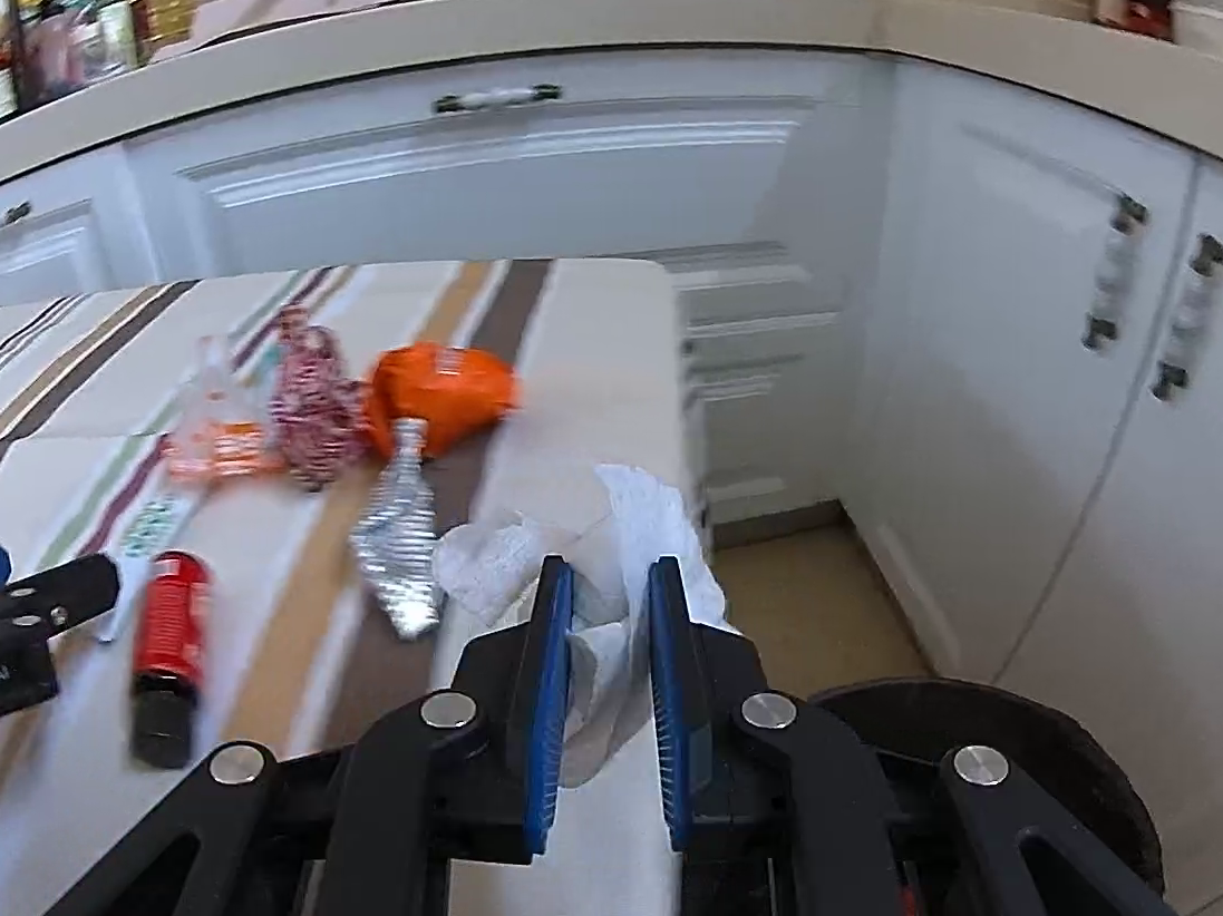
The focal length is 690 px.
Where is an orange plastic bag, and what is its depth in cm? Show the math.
Location: (458, 391)
Opposite edges: (364, 402), (518, 395)
Apparent size = √((518 - 364)² + (402 - 395)²) = 154 px
Physical size ≈ 6.0 cm
Depth = focal length · physical size / apparent size = 690 · 6.0 / 154 = 26.9 cm
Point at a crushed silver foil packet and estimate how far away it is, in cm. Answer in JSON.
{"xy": [397, 533], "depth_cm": 21.0}
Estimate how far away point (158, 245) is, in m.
0.60
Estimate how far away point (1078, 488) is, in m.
0.47
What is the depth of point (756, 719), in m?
0.07
